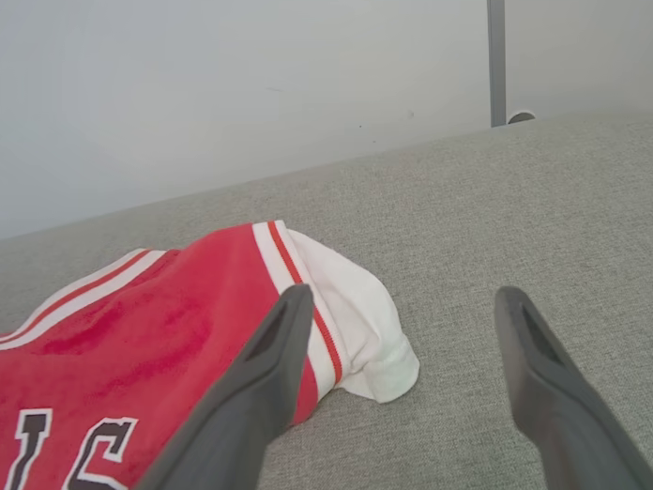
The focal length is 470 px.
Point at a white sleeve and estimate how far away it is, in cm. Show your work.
Position in the image: (380, 360)
Opposite edges: (338, 253), (388, 401)
Size in the image = √((388 − 338)² + (401 − 253)²) = 156 px
Physical size ≈ 6.9 cm
Depth = focal length × physical size / size in the image = 470 × 6.9 / 156 = 20.8 cm
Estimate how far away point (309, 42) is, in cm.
49.8
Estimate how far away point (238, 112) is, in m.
0.526
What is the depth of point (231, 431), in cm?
7.2
